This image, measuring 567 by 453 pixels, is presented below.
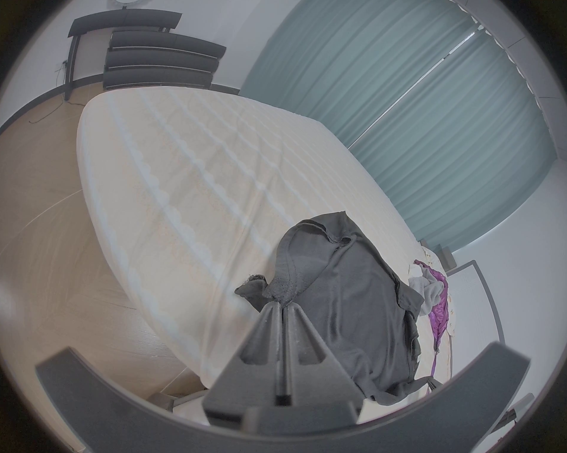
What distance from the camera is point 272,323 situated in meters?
0.071

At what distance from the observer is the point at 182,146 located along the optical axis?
0.206m

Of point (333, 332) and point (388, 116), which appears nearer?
point (333, 332)

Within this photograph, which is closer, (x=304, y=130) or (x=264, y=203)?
(x=264, y=203)

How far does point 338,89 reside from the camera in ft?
3.800

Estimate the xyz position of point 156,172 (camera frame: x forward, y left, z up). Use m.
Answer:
(0.163, 0.169, 0.072)

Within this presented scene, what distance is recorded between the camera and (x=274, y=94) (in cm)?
148.3

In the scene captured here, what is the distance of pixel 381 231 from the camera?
54.2 cm

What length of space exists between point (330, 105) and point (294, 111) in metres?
0.412

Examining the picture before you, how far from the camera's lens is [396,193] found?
52.70 inches

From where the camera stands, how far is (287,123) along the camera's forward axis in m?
0.574

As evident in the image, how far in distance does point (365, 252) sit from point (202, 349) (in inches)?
14.96

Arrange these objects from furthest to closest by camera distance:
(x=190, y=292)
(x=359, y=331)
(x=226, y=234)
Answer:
1. (x=359, y=331)
2. (x=226, y=234)
3. (x=190, y=292)

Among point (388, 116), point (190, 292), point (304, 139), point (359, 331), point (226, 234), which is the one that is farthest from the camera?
point (388, 116)

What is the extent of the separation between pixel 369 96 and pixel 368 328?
175.5 centimetres

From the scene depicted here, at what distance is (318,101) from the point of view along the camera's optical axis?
1312mm

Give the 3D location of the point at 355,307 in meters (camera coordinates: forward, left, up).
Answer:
(0.245, -0.131, -0.147)

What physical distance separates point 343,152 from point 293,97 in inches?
43.10

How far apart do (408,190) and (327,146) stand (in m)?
1.156

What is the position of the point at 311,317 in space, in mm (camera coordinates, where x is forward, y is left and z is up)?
(184, -38, -120)

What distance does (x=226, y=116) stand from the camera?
1.101 feet

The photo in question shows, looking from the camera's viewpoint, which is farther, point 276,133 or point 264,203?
point 276,133

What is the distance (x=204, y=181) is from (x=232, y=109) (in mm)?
336
